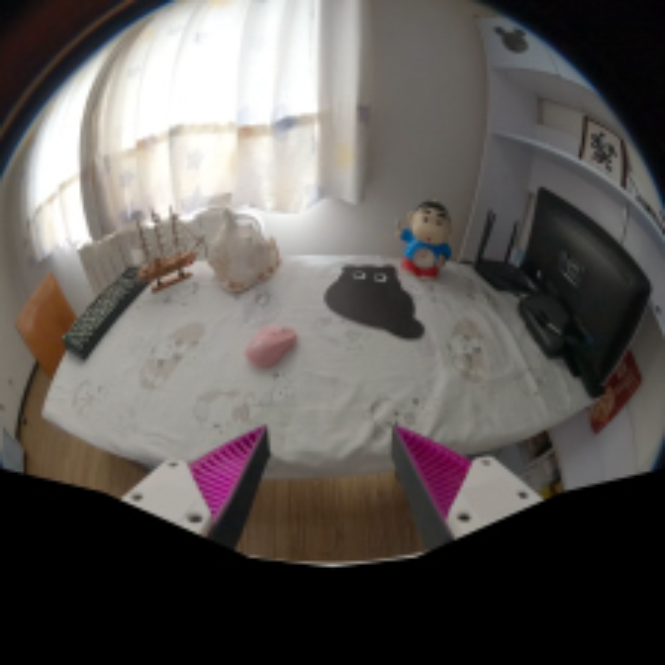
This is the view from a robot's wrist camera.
Operator: Are the camera and the point at (523, 396) separated by more than 20 cm? Answer yes or no.
Robot: yes
Operator: Are the camera and the point at (503, 197) separated by more than 60 cm? Answer yes or no.
Robot: yes
Operator: Are the camera and the point at (268, 491) separated by more than 200 cm? Answer yes or no.
Robot: no
Operator: Are the camera and the point at (236, 325) separated by more than 90 cm? Answer yes or no.
Robot: no
Operator: Are the camera and the point at (194, 135) separated by more than 33 cm? Answer yes or no.
Robot: yes
Operator: Are the camera and the point at (155, 339) separated by more than 26 cm? Answer yes or no.
Robot: yes
Operator: distance the point at (503, 197) and the point at (523, 396)
Reply in plain English.
Robot: The point at (503, 197) and the point at (523, 396) sit about 82 cm from each other.
